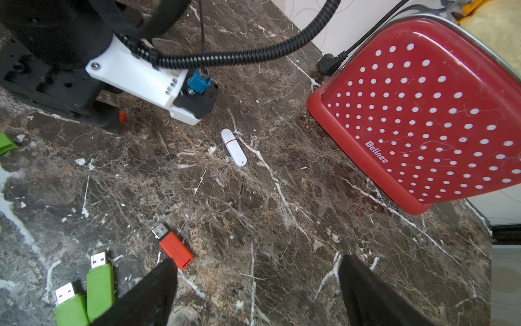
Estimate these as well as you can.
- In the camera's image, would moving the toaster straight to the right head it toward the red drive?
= no
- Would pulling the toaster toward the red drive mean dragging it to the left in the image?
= yes
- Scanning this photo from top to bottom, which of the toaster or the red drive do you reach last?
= the red drive
